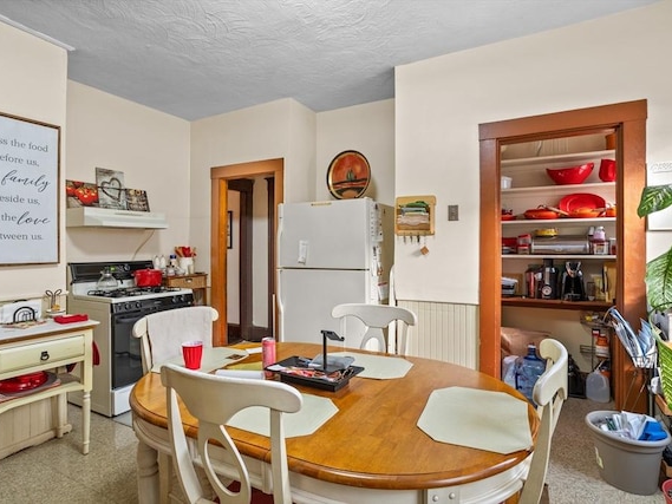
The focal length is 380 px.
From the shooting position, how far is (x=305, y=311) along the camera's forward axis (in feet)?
9.87

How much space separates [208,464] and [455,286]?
7.02 feet

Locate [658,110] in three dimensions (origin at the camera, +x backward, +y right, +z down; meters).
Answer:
(-2.22, 1.88, -0.83)

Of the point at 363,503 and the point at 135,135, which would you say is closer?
the point at 363,503

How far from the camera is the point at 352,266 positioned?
281 cm

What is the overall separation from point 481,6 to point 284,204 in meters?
1.88

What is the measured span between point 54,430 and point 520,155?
14.4 ft

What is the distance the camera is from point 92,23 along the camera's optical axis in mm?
2336

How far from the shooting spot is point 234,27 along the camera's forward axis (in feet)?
7.87

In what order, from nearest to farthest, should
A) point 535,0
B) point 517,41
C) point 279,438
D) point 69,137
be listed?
point 279,438
point 535,0
point 517,41
point 69,137

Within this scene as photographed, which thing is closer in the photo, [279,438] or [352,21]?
[279,438]

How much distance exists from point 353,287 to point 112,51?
7.89 feet

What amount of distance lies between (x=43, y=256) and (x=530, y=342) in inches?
154

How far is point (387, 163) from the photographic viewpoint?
11.7 feet

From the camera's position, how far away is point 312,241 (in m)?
2.98

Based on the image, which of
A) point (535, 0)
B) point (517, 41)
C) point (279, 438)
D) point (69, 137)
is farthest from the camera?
point (69, 137)

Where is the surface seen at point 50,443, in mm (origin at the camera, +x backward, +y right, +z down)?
(-2462, -1860, 1245)

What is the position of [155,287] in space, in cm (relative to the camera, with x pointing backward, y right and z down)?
(-339, -162, 32)

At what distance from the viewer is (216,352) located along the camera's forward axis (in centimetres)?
188

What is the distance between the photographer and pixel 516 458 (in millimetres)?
955

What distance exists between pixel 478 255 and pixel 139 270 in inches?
114

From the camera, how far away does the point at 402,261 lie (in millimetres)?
2924
